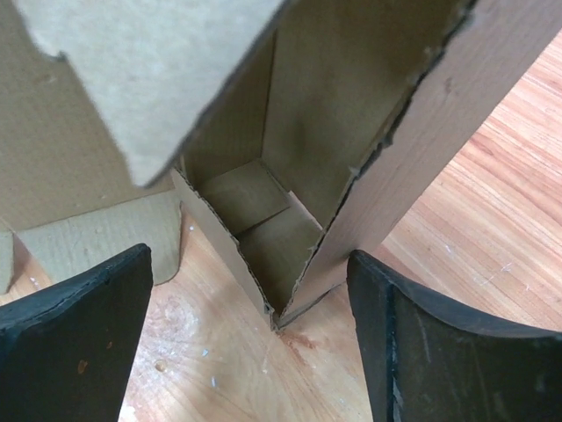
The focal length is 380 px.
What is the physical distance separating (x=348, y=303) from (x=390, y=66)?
12.1 centimetres

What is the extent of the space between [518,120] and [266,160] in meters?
0.162

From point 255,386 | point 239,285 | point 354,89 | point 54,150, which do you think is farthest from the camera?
point 239,285

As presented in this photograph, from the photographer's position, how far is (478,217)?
215 millimetres

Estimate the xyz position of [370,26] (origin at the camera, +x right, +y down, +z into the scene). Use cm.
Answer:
(2.6, -5.4, 11.1)

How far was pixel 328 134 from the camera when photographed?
15.9 cm

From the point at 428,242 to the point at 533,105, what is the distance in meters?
0.124

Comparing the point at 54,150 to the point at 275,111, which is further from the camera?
the point at 275,111

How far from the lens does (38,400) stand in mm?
73

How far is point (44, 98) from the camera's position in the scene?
5.07 inches

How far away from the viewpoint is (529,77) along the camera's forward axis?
256 millimetres

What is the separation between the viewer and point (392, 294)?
0.100 metres

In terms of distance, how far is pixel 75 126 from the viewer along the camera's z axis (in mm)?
146

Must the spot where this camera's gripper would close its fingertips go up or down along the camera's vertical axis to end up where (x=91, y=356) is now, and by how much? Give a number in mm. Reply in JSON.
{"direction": "down", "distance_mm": 21}

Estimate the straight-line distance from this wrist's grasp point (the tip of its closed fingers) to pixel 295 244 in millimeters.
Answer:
61

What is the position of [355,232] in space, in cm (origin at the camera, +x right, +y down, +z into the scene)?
(2.4, 0.7, 12.5)

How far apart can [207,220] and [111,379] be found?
0.094m

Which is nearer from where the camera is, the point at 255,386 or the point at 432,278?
the point at 255,386

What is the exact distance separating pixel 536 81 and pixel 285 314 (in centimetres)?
22.9

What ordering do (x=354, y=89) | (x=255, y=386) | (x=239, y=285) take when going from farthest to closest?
(x=239, y=285), (x=255, y=386), (x=354, y=89)

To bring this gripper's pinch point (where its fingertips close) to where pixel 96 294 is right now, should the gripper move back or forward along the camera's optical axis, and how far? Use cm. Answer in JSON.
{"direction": "back", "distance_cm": 5.0}

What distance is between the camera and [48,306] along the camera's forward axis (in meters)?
0.084

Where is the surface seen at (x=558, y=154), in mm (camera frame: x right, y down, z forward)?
(166, -34, 231)

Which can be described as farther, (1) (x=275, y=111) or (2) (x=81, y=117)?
(1) (x=275, y=111)

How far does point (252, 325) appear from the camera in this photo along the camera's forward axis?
191 mm

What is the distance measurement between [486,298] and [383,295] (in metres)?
0.120

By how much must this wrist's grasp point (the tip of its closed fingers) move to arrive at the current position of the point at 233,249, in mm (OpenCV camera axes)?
(-10, 1, 30)
